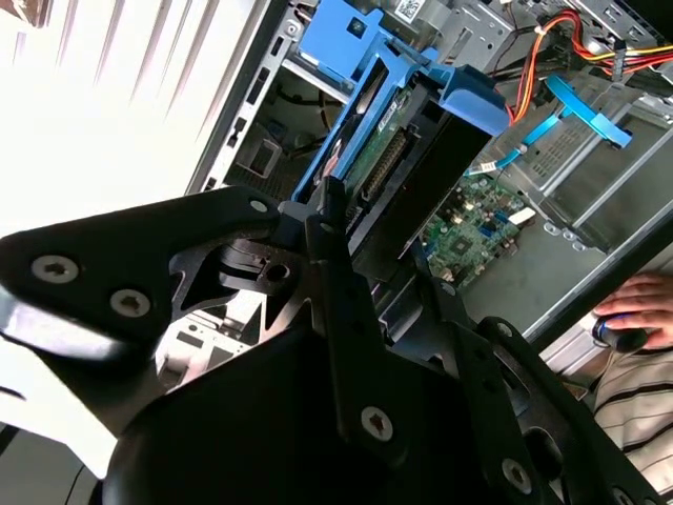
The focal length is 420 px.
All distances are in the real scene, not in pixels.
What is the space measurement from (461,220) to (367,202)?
379 millimetres

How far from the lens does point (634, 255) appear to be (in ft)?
1.13

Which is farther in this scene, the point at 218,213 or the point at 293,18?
the point at 293,18

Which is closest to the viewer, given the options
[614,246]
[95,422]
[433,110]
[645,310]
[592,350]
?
[95,422]

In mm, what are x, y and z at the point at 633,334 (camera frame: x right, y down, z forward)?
(399, 112, 550)

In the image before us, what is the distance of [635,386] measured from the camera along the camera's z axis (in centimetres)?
81.4

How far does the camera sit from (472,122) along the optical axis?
0.12 metres

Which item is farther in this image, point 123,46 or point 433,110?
point 123,46

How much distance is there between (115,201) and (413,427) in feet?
1.77

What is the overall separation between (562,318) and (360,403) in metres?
0.37

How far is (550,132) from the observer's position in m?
0.38

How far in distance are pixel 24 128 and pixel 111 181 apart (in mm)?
106

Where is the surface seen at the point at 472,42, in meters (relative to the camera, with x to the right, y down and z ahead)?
(0.091, -0.137, 0.273)

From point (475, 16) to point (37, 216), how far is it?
1.830 feet

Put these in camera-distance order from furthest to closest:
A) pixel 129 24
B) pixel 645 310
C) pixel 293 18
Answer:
pixel 645 310 > pixel 129 24 > pixel 293 18

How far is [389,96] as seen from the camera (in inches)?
5.87

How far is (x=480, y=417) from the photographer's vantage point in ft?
0.26

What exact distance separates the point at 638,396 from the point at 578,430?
0.93 metres

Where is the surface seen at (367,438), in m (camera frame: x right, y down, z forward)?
(0.005, 0.029, 0.064)

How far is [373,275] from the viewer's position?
0.469 ft

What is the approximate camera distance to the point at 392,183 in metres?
0.13

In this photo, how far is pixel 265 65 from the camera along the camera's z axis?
27.7 cm
